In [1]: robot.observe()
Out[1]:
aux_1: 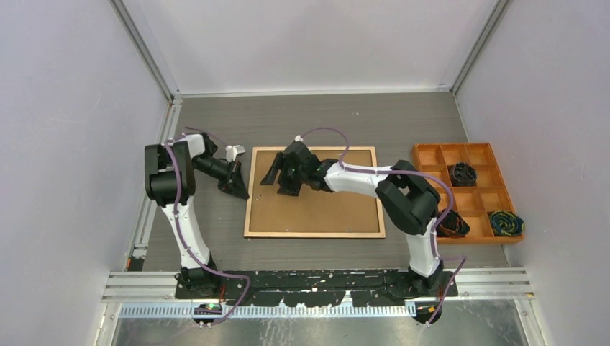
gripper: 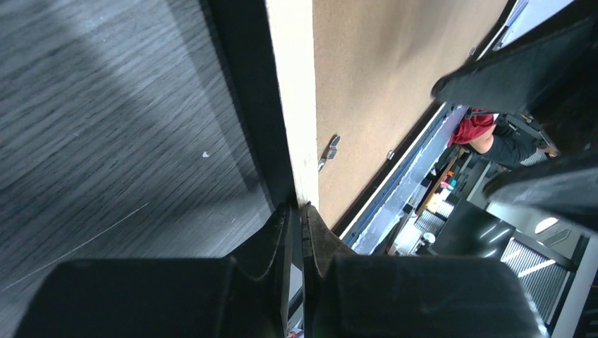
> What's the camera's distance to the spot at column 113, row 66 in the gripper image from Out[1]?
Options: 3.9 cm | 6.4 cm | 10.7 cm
6.4 cm
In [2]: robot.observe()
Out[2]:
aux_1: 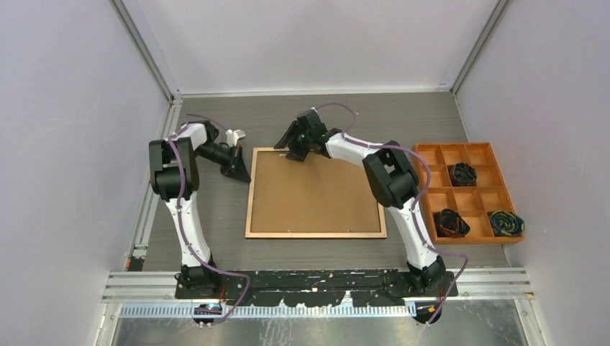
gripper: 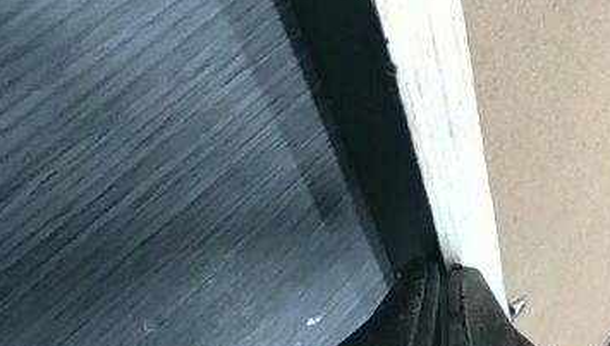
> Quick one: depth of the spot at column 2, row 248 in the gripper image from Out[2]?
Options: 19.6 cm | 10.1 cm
10.1 cm
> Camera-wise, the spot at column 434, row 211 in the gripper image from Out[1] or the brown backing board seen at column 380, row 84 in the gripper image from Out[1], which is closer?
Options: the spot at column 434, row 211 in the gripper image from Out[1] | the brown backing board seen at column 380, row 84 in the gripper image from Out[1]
the brown backing board seen at column 380, row 84 in the gripper image from Out[1]
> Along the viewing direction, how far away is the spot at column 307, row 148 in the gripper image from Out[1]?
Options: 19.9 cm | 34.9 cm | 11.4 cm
11.4 cm
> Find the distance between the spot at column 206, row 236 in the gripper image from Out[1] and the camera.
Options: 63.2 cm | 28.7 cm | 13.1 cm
13.1 cm
